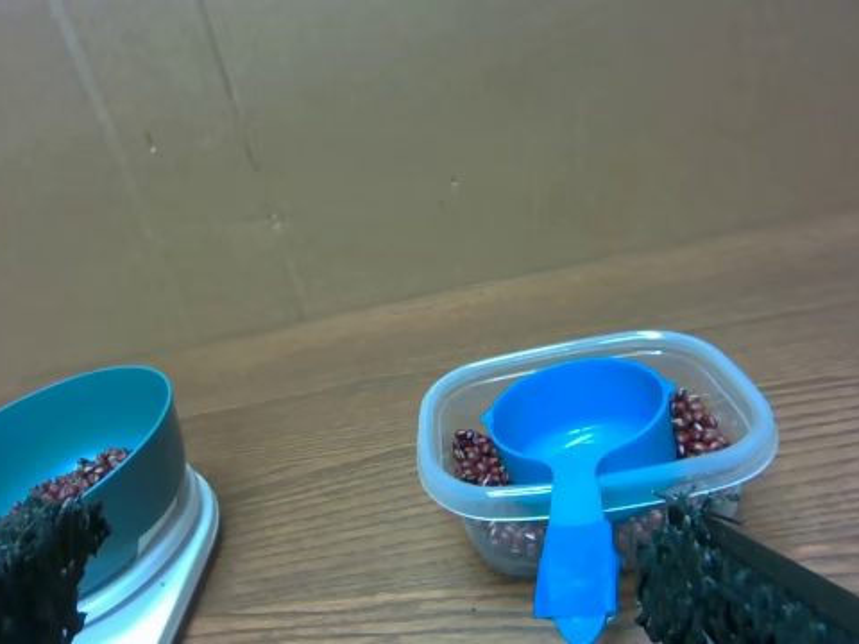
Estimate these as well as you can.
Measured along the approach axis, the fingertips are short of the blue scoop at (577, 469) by 123 mm.
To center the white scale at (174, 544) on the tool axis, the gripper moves 116 mm left and 184 mm down.
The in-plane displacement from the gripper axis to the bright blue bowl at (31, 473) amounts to 236 mm left and 189 mm down.
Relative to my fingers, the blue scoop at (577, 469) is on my right.
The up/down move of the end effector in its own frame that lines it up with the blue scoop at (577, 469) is 87 mm down.
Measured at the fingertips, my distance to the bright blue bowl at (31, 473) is 387 mm.
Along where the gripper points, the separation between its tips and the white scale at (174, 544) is 175 mm.
